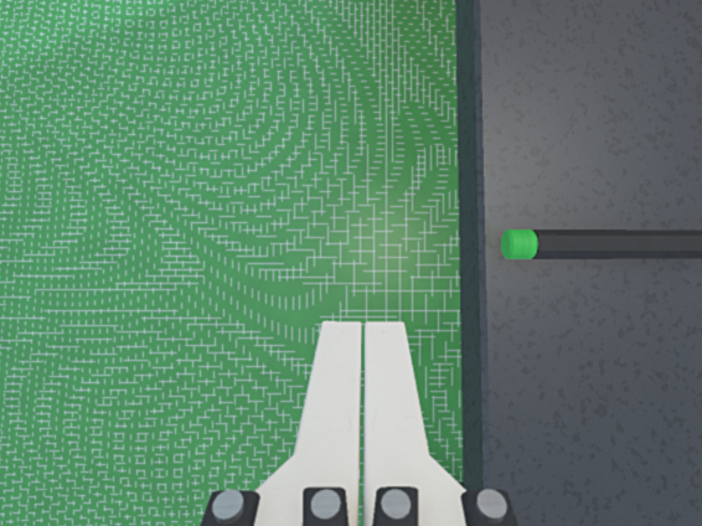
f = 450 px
Relative to the gripper, the pencil is on the right.
The spot at (532, 249) is located 76mm from the end effector's fingertips.
Measured from the camera, the spot at (684, 280) is 172mm away.
The spot at (475, 401) is located 73mm from the end effector's fingertips.
Seen from the wrist camera, the spot at (684, 280) is offset from the fingertips by 123mm right.
